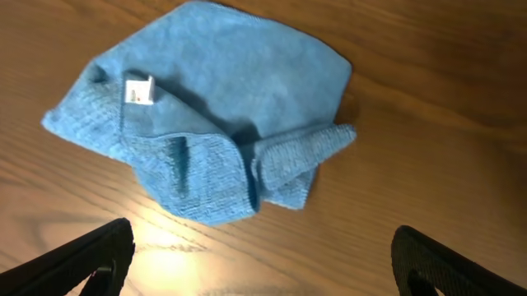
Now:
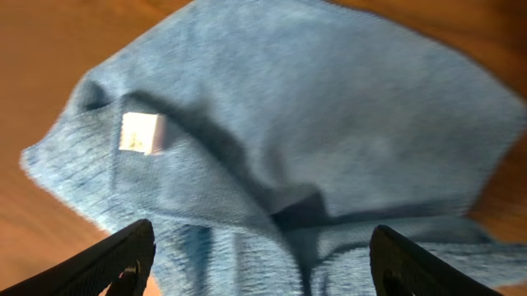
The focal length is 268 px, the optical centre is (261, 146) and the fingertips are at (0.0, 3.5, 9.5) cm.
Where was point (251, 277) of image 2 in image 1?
[215, 164]
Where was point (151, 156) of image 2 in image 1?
[147, 106]
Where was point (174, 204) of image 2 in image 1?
[164, 129]
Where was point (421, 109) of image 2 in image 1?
[301, 69]
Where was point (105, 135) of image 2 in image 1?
[111, 96]
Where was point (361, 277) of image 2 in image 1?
[279, 161]
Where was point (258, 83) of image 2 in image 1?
[211, 62]
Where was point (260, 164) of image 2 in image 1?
[216, 108]
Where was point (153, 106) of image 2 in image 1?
[144, 77]
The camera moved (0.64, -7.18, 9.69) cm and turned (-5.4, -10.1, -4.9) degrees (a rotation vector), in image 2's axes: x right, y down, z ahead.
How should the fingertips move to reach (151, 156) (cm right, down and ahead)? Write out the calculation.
In image 1: (147, 106)
Lens distortion: small
Without the rotation = (147, 106) rotated by (5.4, 10.1, 4.9) degrees = (202, 75)
Shift in y = 75 - 156 = -81 px
Pixels from centre = 75 - 146 = -71 px
Depth = (focal length · move down - pixels from centre · move ahead) / shift = (268 · (-7.18) - (-71) · 9.69) / (-81) = (-1924.24 - (-687.99)) / (-81) = -1236.25 / (-81) = 15.3 cm
Right of the camera = (x - centre x) · depth / focal length = (151 - 261) · 15.3 / 268 = -6.3 cm
Down from the camera = (y - centre y) · depth / focal length = (156 - 146) · 15.3 / 268 = 0.6 cm
Offset = (right, down, depth) - fingertips = (-6.3, 0.6, 15.3) - (0.0, 3.5, 9.5) = (-6.3, -2.9, 5.8) cm
Would the fingertips close on that exact spot? no
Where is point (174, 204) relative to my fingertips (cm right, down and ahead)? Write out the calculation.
In image 1: (164, 129)
Lens distortion: small
Without the rotation = (164, 129) rotated by (5.4, 10.1, 4.9) degrees = (217, 99)
Shift in y = 99 - 204 = -105 px
Pixels from centre = 99 - 146 = -47 px
Depth = (focal length · move down - pixels from centre · move ahead) / shift = (268 · (-7.18) - (-47) · 9.69) / (-105) = (-1924.24 - (-455.43)) / (-105) = -1468.81 / (-105) = 14.0 cm
Right of the camera = (x - centre x) · depth / focal length = (174 - 261) · 14.0 / 268 = -4.5 cm
Down from the camera = (y - centre y) · depth / focal length = (204 - 146) · 14.0 / 268 = 3.0 cm
Offset = (right, down, depth) - fingertips = (-4.5, 3.0, 14.0) - (0.0, 3.5, 9.5) = (-4.5, -0.5, 4.5) cm
Would the fingertips close on that exact spot? no
